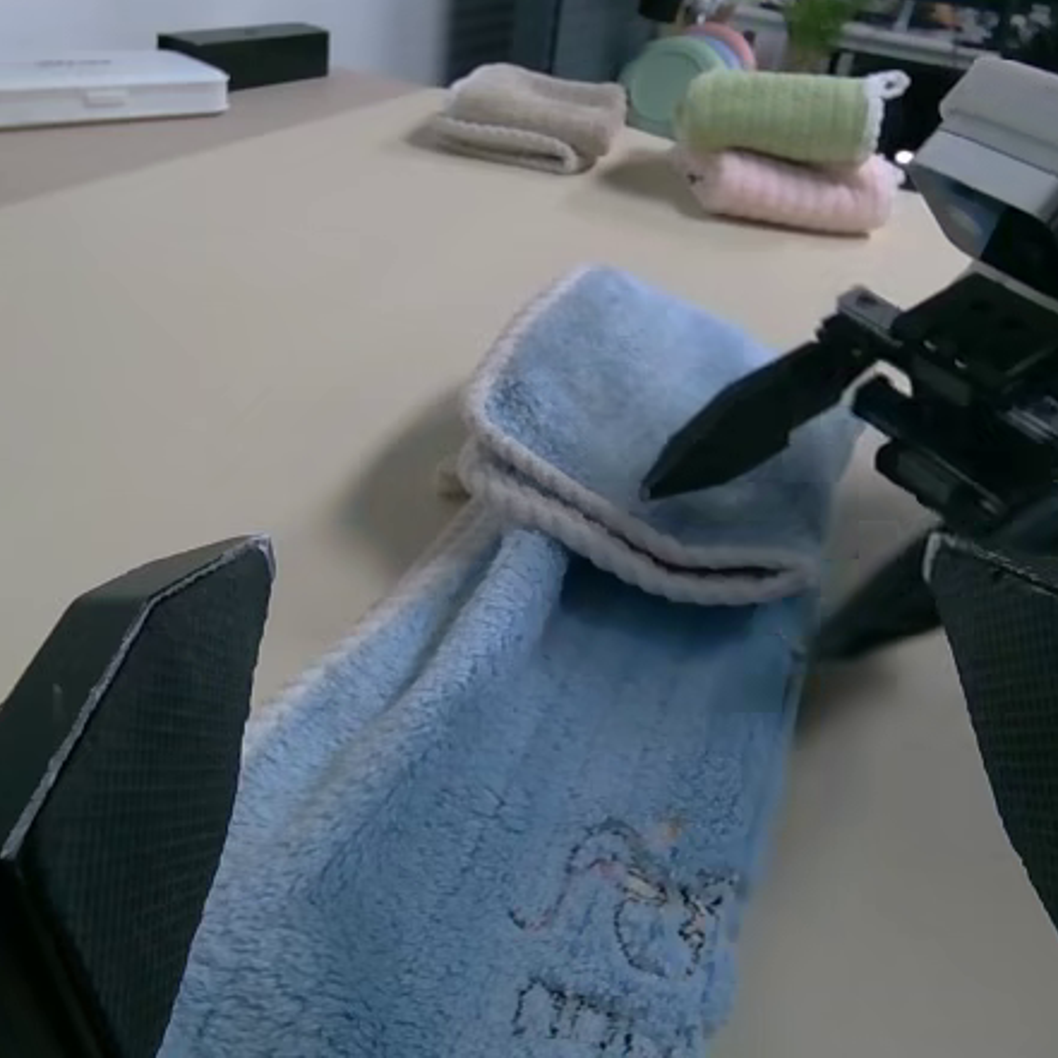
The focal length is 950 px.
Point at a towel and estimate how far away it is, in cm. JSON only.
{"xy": [500, 836], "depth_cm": 18.2}
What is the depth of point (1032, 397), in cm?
23.5
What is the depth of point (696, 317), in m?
0.336
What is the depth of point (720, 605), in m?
0.251
